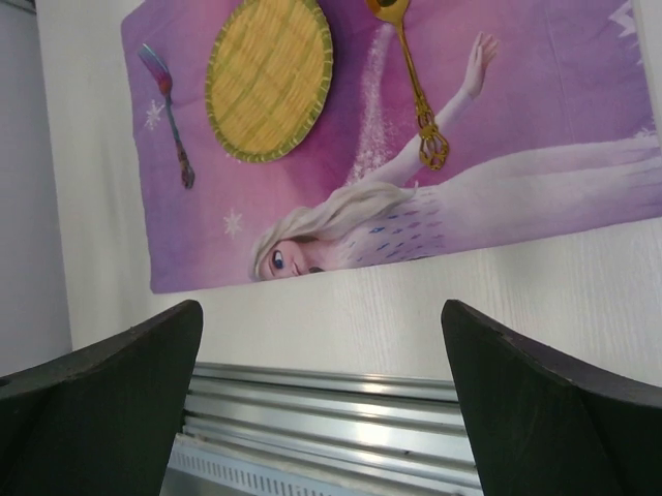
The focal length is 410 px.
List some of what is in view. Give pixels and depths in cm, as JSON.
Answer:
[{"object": "plate", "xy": [270, 78], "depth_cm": 43.3}, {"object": "spoon", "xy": [414, 84], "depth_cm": 34.7}, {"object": "fork", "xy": [168, 115], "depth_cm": 54.1}]

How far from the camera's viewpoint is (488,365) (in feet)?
0.355

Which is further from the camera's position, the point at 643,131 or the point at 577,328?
the point at 577,328

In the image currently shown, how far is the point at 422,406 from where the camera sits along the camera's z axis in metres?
0.363

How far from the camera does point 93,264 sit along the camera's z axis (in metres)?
0.685

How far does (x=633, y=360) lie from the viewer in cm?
27.2

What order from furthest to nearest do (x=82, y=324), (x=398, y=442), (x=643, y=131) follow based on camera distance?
(x=82, y=324) → (x=398, y=442) → (x=643, y=131)

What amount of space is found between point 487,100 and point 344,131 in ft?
0.432

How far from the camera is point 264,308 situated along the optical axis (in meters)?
0.464

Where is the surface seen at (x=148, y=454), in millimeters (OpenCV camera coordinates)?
(-48, 53, 105)

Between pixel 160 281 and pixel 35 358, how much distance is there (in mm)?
417

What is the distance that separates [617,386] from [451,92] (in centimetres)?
30.3

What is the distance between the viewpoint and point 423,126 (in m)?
0.346

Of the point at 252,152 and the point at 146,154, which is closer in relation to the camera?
the point at 252,152

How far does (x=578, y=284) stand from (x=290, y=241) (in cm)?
26.7

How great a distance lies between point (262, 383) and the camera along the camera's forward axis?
47.4 cm

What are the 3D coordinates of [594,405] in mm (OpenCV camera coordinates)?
(43, 25, 66)

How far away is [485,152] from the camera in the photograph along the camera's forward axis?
12.51 inches
